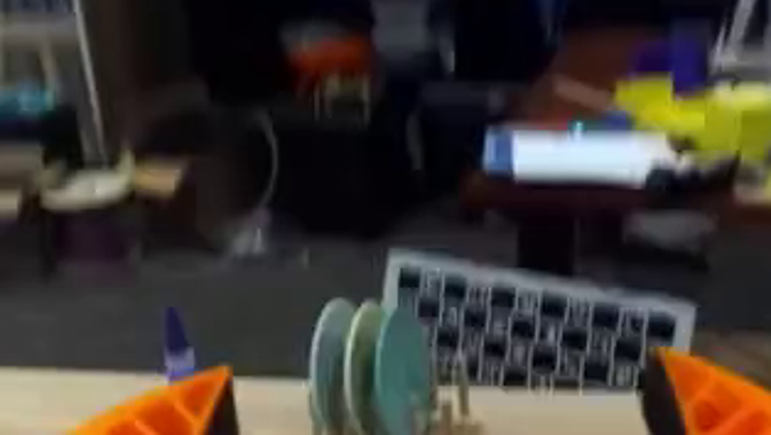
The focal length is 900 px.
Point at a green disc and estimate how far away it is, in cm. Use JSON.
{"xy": [325, 362], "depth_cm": 64.8}
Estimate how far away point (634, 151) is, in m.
1.620
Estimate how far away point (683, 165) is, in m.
1.468
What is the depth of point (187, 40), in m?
3.958
